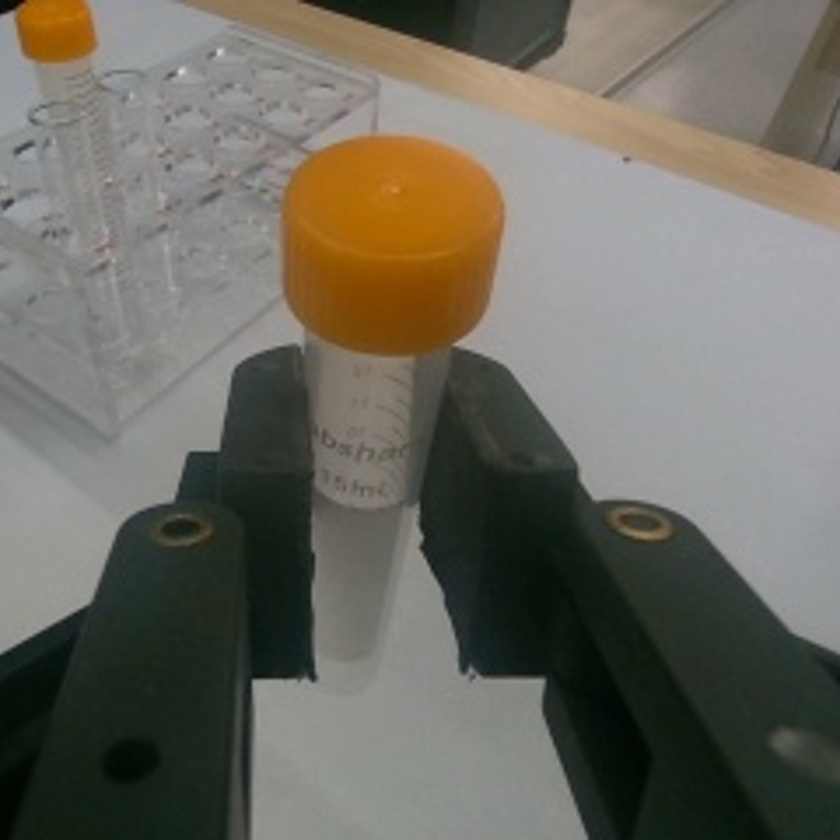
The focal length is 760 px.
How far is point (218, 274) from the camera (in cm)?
28.0
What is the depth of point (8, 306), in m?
0.255
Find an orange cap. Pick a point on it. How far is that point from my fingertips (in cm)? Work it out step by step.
Where the fingertips would meet: at (370, 464), depth ~ 11.2 cm
Orange cap: at (390, 208), depth ~ 6.3 cm
Forward = object depth - fingertip depth = 6.3 - 11.2 = -4.9 cm
Right of the fingertips ~ -0.2 cm
Down from the fingertips ~ -2.4 cm
Straight-line distance = sqrt(forward**2 + right**2 + down**2) = sqrt((-4.9)**2 + (-0.2)**2 + (-2.4)**2) = 5.5 cm
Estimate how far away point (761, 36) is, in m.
2.178
